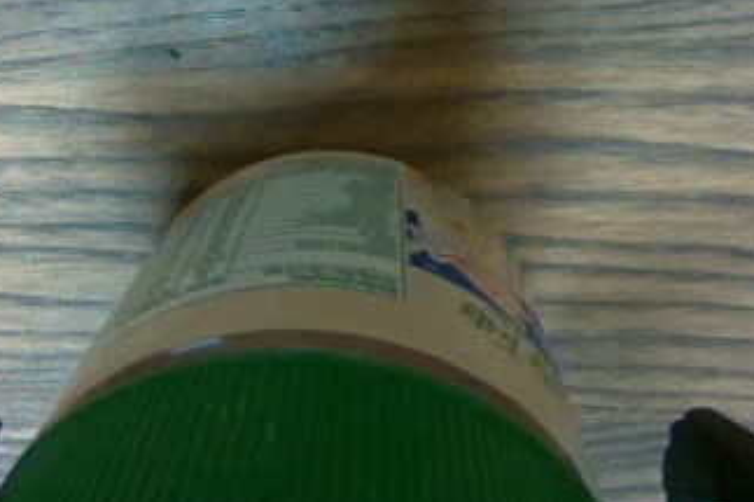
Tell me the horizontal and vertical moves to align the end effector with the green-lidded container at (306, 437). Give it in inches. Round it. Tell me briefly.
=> 0 inches left and 1 inch up.
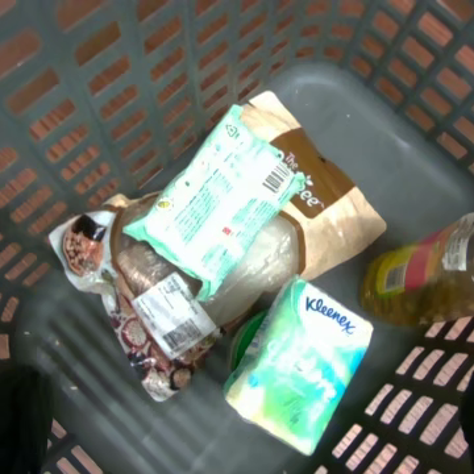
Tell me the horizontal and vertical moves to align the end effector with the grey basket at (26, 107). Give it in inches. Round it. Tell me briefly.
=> 4 inches left and 2 inches up.
